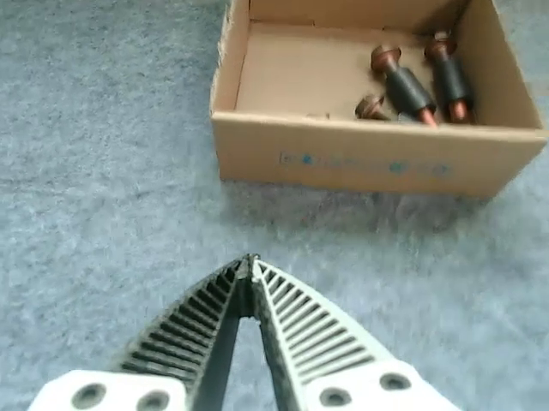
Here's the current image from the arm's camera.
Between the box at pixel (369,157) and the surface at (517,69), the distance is 0.095m.
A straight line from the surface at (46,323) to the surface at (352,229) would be 0.149m long.
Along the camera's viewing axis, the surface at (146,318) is 0.173m out.
